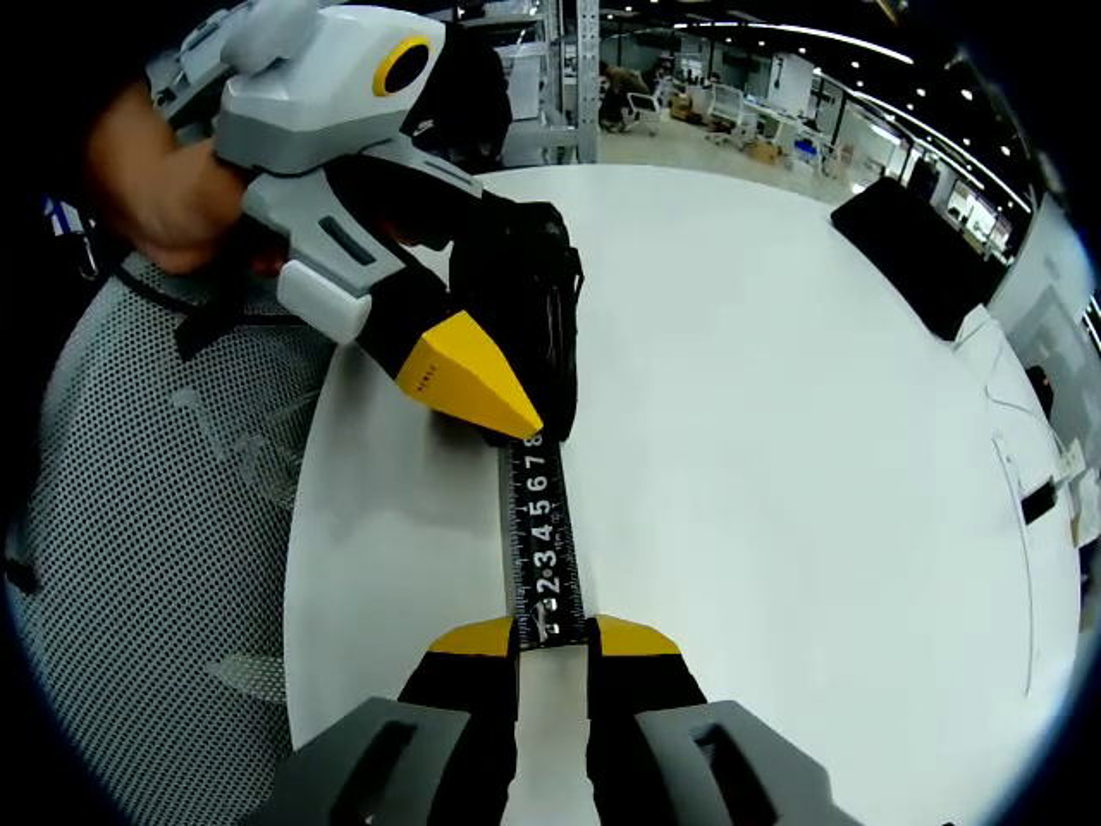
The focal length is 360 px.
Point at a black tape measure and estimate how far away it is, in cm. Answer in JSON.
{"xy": [547, 610], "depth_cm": 10.6}
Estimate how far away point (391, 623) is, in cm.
12.6
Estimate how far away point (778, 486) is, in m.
0.15
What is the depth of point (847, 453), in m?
0.16
